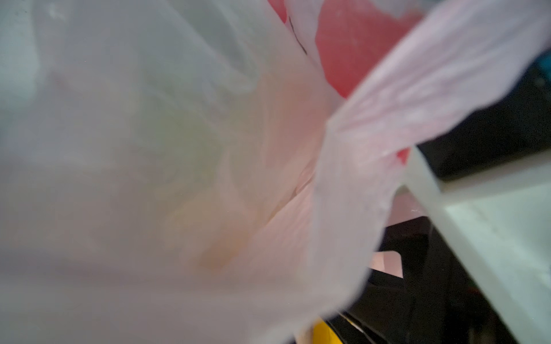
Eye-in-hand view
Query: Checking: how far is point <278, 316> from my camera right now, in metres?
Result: approx. 0.074 m
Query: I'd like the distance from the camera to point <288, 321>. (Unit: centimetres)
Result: approx. 6.8 cm
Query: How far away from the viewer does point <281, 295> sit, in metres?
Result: approx. 0.076 m
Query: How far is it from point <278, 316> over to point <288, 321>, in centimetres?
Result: approx. 0.7 cm
